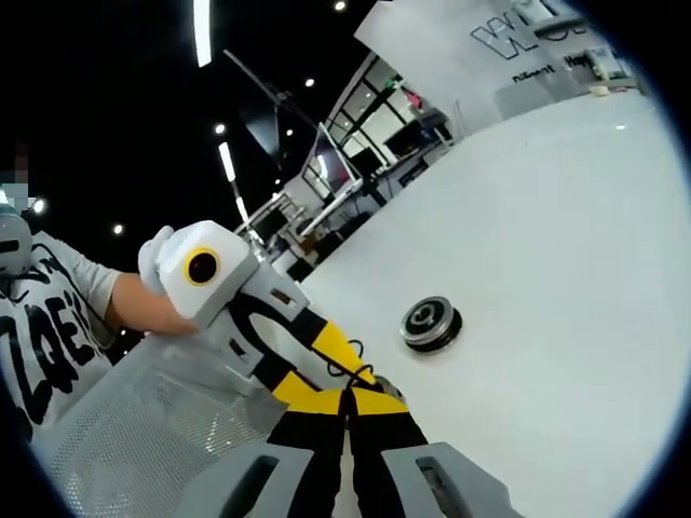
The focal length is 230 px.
Question: From where this photo was taken, how far away is the loose wheel at <431, 322>?
Answer: 14.1 cm

Question: Give the depth of the point at <202, 241> relative to the camera.
Answer: 12.7 cm

Question: Can you measure the point at <238, 368> to the loose wheel at <431, 322>?
Answer: 13.8 cm

Question: please estimate depth for the point at <465, 339>
Answer: 13.0 cm

Question: Hey, which is nearer the camera, the point at <238, 368> or the point at <475, 262>?
Answer: the point at <238, 368>

Question: Compute the norm of the vector from the point at <475, 262> to the point at <366, 377>.
Answer: 13.4 cm

Question: Depth of the point at <366, 377> from the viewer?
Answer: 13.0 cm

Question: Could you estimate how far the point at <491, 152> is from the camera?
Answer: 38.4 cm

